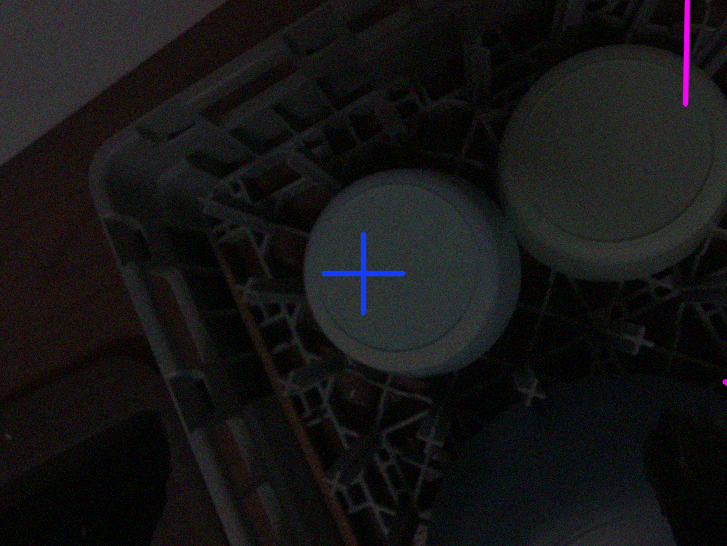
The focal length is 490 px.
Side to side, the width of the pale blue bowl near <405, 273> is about 11 cm.
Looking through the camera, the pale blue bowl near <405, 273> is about 23 cm away.
